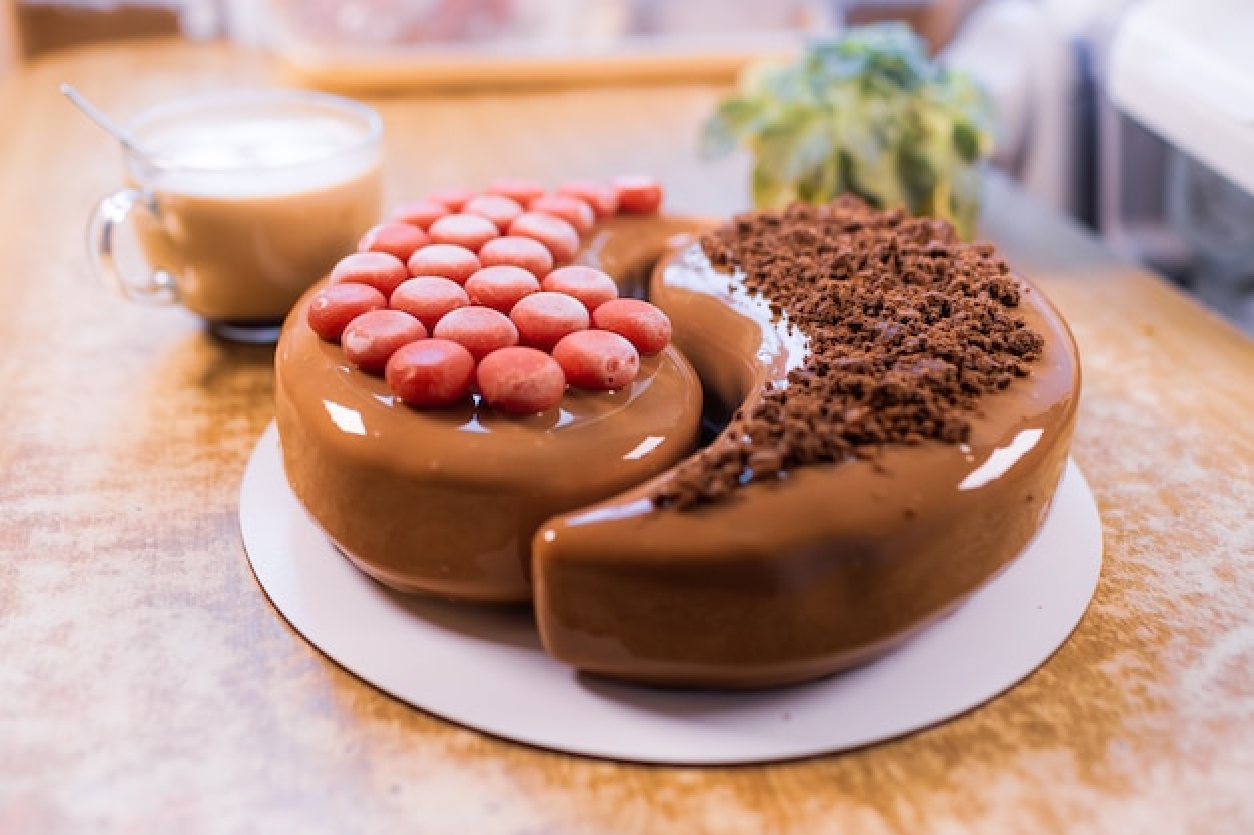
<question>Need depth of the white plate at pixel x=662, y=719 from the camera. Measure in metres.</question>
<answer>Approx. 0.507 metres.</answer>
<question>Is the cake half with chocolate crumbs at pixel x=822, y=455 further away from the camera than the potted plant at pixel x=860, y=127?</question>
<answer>No.</answer>
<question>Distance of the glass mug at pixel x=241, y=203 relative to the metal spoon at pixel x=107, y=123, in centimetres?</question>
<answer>Approx. 6.2 centimetres.</answer>
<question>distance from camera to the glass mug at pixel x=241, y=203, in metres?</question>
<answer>Approx. 0.664 metres.</answer>
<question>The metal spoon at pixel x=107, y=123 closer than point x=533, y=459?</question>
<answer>No.</answer>
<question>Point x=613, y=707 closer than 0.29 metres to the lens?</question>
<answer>No.</answer>
